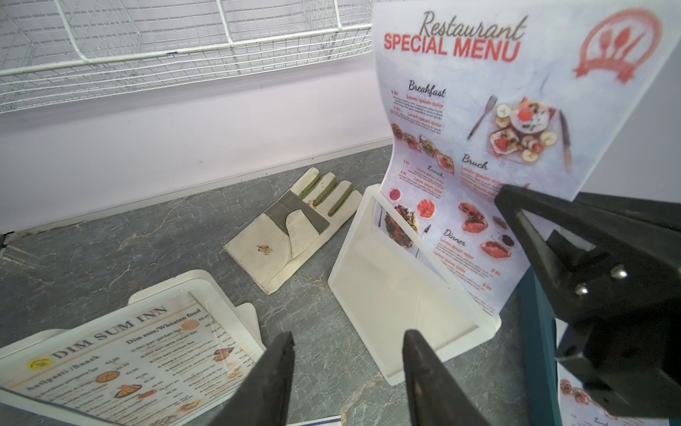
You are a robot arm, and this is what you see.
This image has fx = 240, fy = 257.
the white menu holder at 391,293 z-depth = 28cm
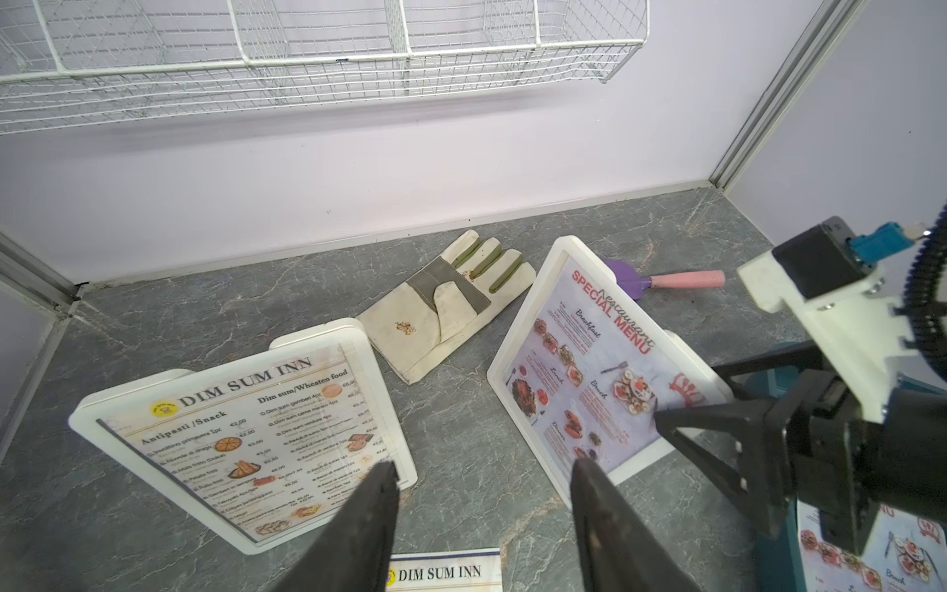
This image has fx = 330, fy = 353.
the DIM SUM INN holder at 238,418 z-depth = 23cm
